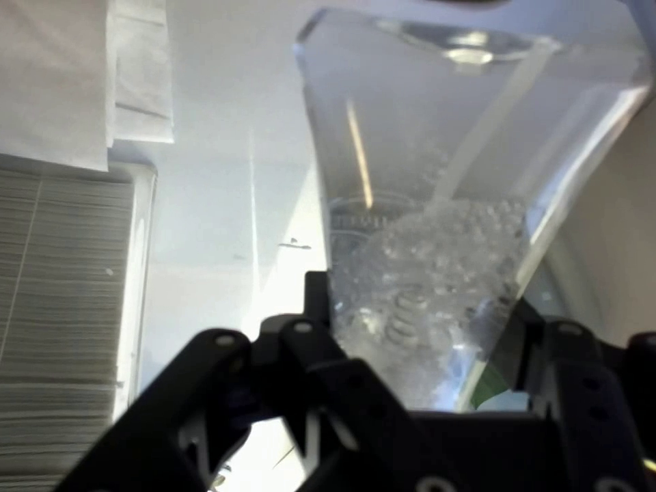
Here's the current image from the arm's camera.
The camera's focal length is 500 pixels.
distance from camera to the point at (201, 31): 7 inches
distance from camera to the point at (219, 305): 16 inches
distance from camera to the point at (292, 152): 10 inches
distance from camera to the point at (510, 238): 6 inches
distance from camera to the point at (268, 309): 16 inches
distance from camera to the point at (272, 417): 5 inches
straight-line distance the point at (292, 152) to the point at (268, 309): 7 inches
